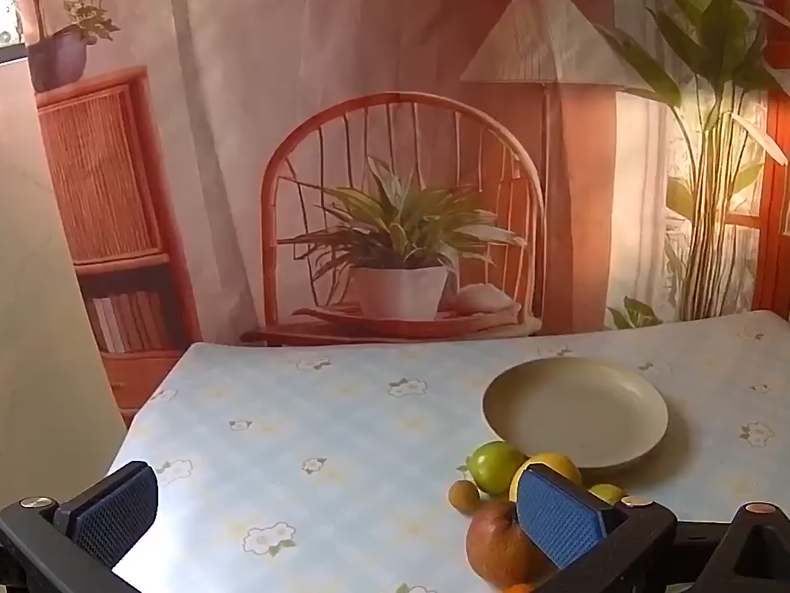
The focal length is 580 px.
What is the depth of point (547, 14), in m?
0.63
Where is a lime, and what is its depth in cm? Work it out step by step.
Pixel: (493, 465)
Endpoints: (479, 489), (505, 441)
Size in pixels = √((505 − 479)² + (489 − 441)²) = 55 px
Actual size ≈ 4.6 cm
Distance = focal length × actual size / size in pixels = 580 × 4.6 / 55 = 48.5 cm
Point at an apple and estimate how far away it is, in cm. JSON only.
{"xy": [501, 552], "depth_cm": 37.0}
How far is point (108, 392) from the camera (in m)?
1.15
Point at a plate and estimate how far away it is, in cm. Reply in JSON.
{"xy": [599, 414], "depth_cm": 55.1}
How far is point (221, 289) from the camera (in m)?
0.87
